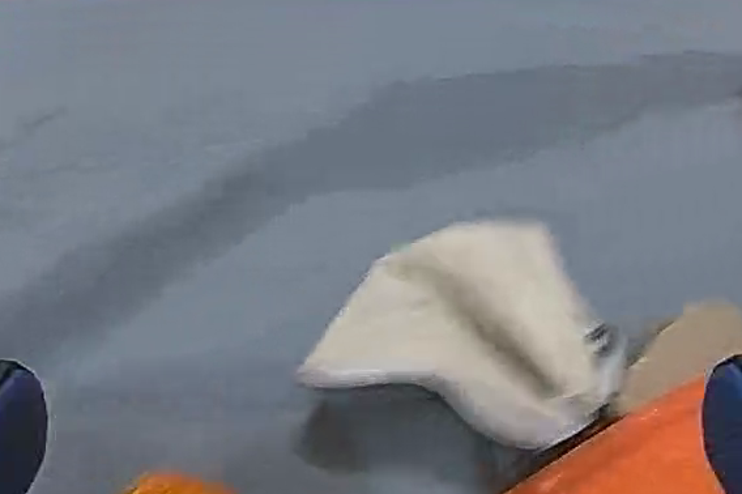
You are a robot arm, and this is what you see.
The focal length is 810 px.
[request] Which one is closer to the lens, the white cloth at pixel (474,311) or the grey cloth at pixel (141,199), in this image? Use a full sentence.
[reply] Looking at the white cloth at pixel (474,311) and the grey cloth at pixel (141,199), the camera sits closer to the white cloth.
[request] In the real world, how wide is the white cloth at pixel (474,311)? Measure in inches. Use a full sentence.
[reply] For the white cloth at pixel (474,311), the width is 3.2 in.
